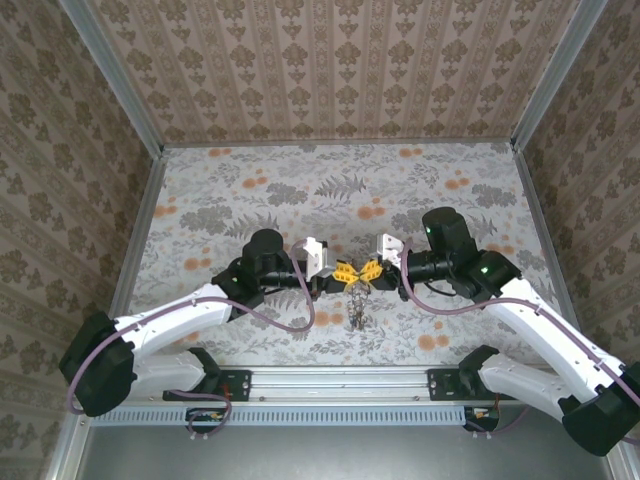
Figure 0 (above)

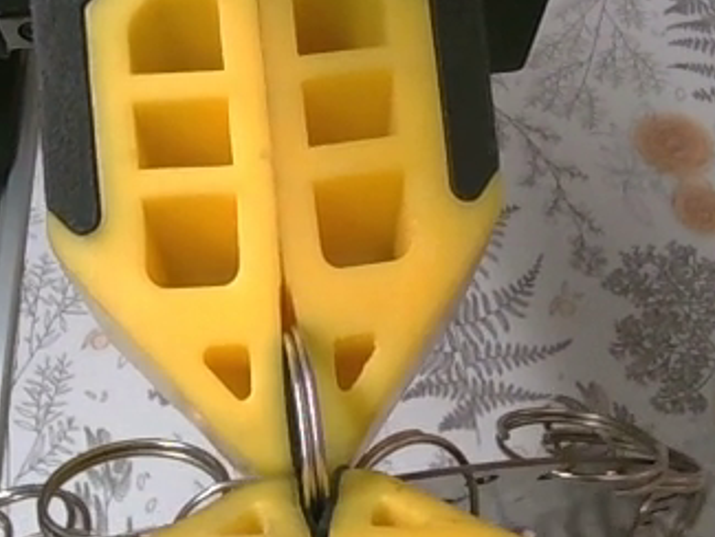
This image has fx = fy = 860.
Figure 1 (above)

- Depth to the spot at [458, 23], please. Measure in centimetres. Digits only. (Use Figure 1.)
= 9.8
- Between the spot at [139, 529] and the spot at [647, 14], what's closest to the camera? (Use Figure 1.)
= spot at [139, 529]
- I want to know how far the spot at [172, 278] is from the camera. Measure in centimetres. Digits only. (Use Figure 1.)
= 10.5
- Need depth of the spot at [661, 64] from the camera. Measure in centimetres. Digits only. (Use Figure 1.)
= 46.8
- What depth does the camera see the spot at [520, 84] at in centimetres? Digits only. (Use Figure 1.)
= 45.7
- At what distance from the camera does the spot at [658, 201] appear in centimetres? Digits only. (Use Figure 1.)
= 41.8
